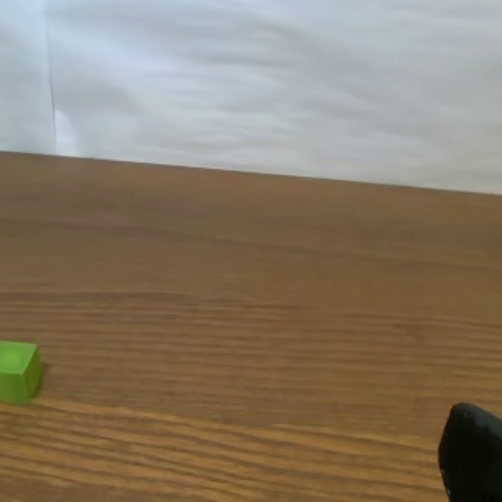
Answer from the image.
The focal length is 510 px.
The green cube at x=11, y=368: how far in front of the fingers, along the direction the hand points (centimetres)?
Around 17.0 cm.
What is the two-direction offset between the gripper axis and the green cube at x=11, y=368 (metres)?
Left 0.113 m and down 0.124 m.
